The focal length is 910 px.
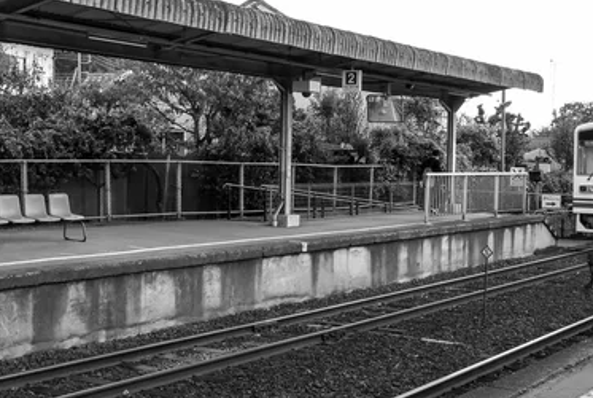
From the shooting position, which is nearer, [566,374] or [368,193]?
[566,374]

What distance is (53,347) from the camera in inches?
395

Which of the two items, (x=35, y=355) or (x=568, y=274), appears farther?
(x=568, y=274)

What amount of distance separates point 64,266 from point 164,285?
1.48m

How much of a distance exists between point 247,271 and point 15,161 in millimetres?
4977

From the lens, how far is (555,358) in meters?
9.91

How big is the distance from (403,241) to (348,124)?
1095 centimetres

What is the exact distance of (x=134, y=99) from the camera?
915 inches

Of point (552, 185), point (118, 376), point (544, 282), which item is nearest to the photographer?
point (118, 376)

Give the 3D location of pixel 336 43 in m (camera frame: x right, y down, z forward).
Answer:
(0.67, -2.62, 15.37)

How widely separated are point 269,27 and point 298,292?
4.00 metres

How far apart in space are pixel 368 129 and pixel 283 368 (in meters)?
18.1

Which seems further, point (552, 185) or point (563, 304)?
point (552, 185)

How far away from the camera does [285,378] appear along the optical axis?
8.60 metres

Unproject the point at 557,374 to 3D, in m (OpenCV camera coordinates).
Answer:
(2.61, 1.76, 9.12)

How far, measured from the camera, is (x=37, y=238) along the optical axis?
13.6 meters

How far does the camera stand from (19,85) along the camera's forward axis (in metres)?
22.7

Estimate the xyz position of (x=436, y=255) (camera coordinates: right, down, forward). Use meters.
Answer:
(2.66, 1.07, 17.31)

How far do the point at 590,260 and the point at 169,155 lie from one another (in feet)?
30.5

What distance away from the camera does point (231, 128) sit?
21.8m

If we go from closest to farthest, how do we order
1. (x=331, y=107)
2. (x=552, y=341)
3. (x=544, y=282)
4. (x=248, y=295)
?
(x=552, y=341) < (x=248, y=295) < (x=544, y=282) < (x=331, y=107)

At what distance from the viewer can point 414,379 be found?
861 centimetres

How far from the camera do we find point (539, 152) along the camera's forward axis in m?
42.8
